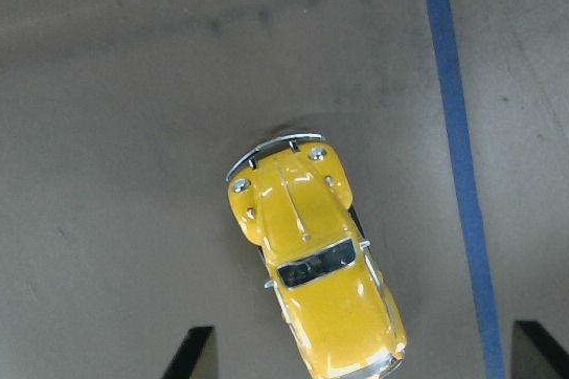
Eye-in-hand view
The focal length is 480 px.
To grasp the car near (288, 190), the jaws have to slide left.
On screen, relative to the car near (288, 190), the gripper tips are lower.
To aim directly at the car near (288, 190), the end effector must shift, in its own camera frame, up.
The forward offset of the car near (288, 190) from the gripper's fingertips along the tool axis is 34 millimetres.
